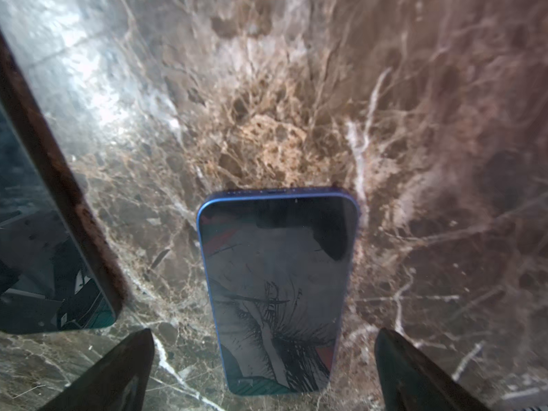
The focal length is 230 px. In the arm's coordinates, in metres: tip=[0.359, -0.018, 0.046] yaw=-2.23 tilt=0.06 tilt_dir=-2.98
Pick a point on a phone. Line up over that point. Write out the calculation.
Phone: at (276, 237)
Where the gripper would land: (260, 283)
Gap right in the picture ≈ 0.008 m
Gap up in the picture ≈ 0.028 m
Picture right, in the arm's axes = (cos(yaw), sin(yaw)) = (cos(-2.23), sin(-2.23)) = (-0.612, -0.790)
Picture up, in the arm's axes = (-sin(yaw), cos(yaw)) = (0.790, -0.612)
Move = gap right × picture right + gap up × picture up = 0.008 × (-0.612, -0.790) + 0.028 × (0.790, -0.612) = (0.017, -0.023) m
Target = tip + move = (0.359, -0.018) + (0.017, -0.023) = (0.376, -0.041) m
Length of the move = √(0.017² + (-0.023)²) = 0.029 m
Already lined up (within 0.02 m)? 0.029 ≥ 0.02, so no
